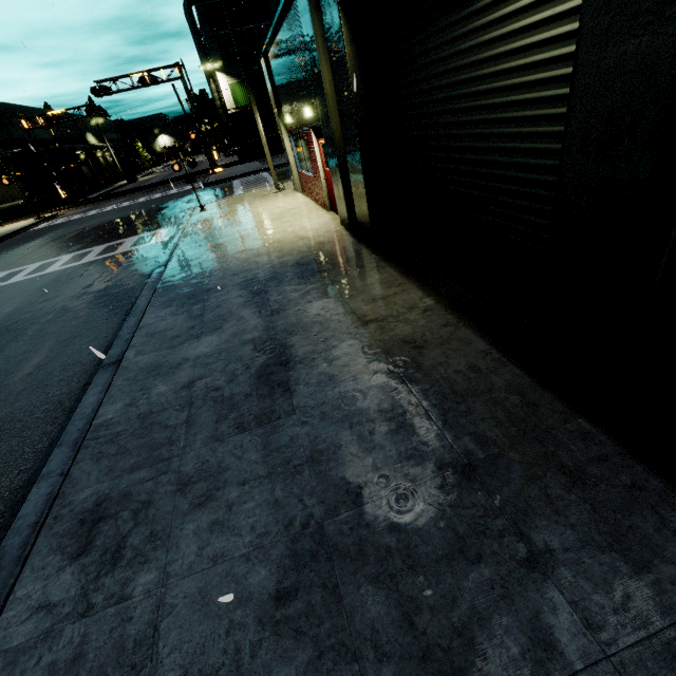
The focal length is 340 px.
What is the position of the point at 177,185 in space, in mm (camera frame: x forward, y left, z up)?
(34844, 16496, 15734)

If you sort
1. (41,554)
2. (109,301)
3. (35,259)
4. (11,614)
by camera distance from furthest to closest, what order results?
(35,259) → (109,301) → (41,554) → (11,614)

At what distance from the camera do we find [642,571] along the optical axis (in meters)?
2.00

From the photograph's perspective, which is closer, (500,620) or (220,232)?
(500,620)

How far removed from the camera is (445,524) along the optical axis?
244 cm

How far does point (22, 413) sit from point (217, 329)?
3.20m

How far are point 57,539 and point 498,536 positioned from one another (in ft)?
12.0

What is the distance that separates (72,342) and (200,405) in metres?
5.01

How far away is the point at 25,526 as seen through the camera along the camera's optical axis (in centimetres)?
315

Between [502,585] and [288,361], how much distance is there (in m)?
3.18

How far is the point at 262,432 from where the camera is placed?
3553mm

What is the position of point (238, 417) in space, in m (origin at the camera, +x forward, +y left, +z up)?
(3.81, 1.13, -0.90)

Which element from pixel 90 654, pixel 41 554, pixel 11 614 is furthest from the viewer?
pixel 41 554

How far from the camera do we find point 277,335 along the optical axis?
16.9ft

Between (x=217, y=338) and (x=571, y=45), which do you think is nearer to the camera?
(x=571, y=45)

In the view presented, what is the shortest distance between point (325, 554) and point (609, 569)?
1.78 metres

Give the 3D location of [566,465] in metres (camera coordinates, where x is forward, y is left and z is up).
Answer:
(2.62, -1.77, -0.99)

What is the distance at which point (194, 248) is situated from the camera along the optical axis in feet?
34.7

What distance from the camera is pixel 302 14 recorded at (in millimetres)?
6844

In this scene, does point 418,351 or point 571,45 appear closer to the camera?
point 571,45

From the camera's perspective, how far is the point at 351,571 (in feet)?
7.59

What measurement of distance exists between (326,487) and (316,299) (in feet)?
11.8

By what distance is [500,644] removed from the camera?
1872 millimetres
